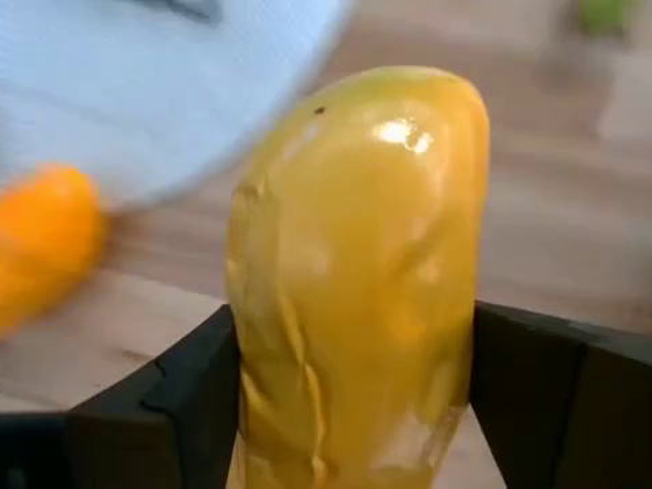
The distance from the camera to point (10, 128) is 10.1 inches.
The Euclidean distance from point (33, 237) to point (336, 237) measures 8.3 inches.
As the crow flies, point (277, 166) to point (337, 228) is 0.7 inches.
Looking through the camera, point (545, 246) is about 9.9 inches away.
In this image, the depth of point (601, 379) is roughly 2.5 inches.
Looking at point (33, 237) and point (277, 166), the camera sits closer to point (277, 166).
